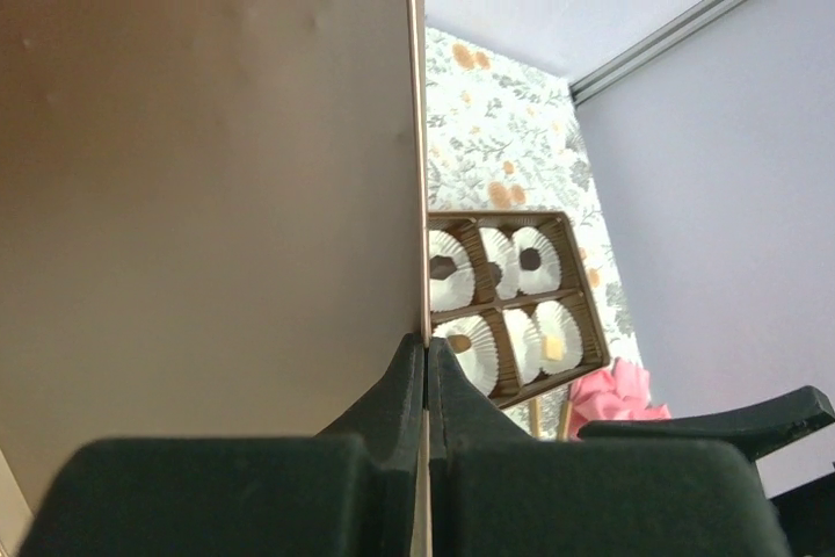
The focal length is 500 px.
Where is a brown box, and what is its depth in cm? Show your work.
Position in the image: (460, 223)
Endpoints: (482, 211), (537, 394)
Size in pixels = √((537 − 482)² + (394 − 211)²) = 191 px
Physical size ≈ 21.2 cm
Depth = focal length × physical size / size in pixels = 500 × 21.2 / 191 = 55.5 cm
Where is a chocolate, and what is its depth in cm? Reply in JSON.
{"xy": [443, 267], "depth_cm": 52.9}
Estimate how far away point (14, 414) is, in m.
0.202
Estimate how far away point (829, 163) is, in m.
0.633
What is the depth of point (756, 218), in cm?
69.8
